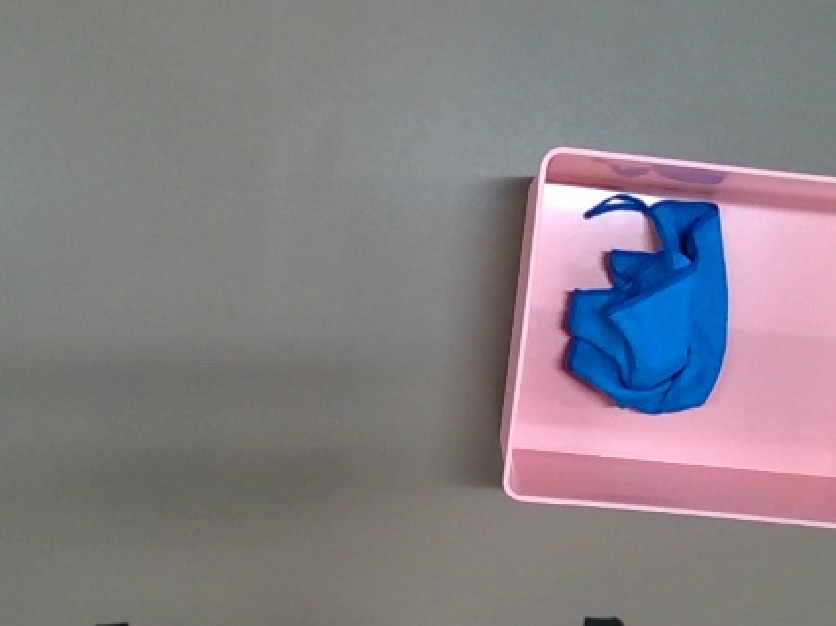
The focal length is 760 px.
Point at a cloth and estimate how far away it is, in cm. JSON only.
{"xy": [650, 336], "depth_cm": 57.1}
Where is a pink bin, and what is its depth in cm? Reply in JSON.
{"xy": [833, 424], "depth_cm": 62.4}
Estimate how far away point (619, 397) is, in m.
0.58
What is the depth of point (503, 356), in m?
0.62
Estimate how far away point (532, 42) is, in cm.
57.8
